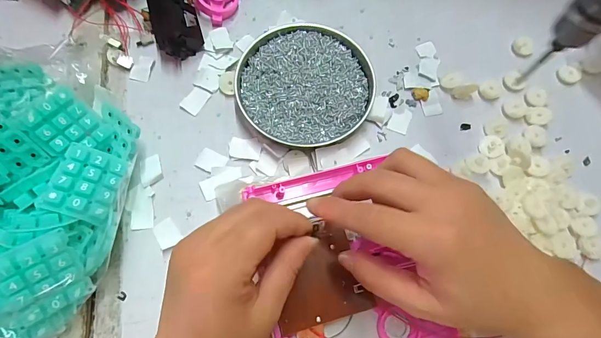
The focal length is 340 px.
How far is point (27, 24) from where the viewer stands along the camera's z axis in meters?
0.360

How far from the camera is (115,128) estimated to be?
302 millimetres

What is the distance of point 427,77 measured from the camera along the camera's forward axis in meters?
0.366

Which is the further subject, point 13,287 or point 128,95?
point 128,95

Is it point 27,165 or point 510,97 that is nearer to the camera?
point 27,165

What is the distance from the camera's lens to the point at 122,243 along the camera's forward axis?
1.006 ft

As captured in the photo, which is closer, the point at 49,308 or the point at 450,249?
the point at 450,249

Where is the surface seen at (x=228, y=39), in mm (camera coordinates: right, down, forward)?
(-79, -144, 376)

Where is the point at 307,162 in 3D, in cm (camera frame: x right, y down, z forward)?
(0.7, -0.7, 32.7)

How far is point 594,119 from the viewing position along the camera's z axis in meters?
0.361

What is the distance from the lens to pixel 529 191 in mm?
324

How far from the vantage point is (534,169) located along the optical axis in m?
0.335

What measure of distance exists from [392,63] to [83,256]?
0.350m

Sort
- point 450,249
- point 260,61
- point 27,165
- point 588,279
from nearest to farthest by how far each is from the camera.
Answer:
point 450,249 < point 588,279 < point 27,165 < point 260,61

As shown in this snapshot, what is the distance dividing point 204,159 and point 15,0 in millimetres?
289

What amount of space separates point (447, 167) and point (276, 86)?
190 mm

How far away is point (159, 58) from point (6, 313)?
0.262 m

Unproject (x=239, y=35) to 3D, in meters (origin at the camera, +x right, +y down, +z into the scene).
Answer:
(-0.068, -0.149, 0.379)

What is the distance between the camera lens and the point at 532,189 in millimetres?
325

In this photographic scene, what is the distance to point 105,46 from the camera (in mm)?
358

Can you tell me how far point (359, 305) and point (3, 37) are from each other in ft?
1.432

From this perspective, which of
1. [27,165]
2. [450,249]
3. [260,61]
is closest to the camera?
[450,249]

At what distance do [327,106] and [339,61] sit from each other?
54 mm
